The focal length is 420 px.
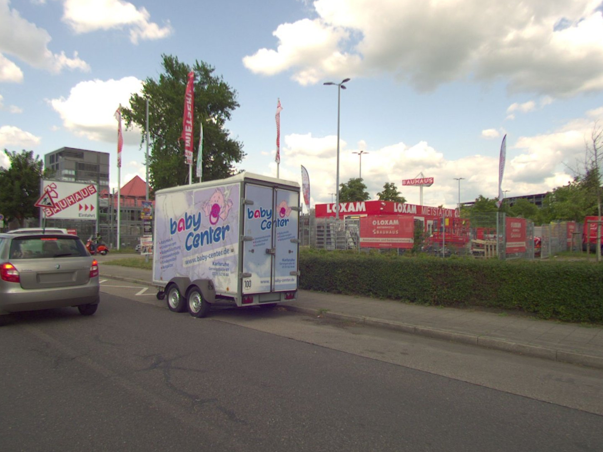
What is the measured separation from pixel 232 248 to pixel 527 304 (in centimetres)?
552

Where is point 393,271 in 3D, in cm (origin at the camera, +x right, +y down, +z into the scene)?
(208, 102, 958)

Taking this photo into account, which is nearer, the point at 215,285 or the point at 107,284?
the point at 107,284

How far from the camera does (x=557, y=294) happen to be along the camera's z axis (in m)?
7.47

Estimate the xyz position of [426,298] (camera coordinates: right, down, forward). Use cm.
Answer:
(266, 150, 900)

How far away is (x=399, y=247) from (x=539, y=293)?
15197 millimetres

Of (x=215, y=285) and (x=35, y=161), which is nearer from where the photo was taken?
(x=215, y=285)

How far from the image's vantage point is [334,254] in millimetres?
11602

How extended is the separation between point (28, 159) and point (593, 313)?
160 ft

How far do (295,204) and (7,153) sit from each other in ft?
146

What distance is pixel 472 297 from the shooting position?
28.1 feet

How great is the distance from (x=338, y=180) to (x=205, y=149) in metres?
21.1

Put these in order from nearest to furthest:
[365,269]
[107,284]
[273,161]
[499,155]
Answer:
[107,284]
[365,269]
[499,155]
[273,161]

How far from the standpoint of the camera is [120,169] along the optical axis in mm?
33454

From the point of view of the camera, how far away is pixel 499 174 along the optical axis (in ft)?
64.0

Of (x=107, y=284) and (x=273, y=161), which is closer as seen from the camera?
(x=107, y=284)

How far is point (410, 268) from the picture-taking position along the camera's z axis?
927 centimetres

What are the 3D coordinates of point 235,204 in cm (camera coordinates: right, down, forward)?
(-120, -37, 741)

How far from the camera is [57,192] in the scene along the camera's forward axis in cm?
3118

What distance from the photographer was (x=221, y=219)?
7.66 meters

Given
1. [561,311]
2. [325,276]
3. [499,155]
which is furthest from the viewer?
[499,155]

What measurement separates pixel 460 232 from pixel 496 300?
14.9 meters

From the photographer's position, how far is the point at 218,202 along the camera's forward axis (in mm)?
7764
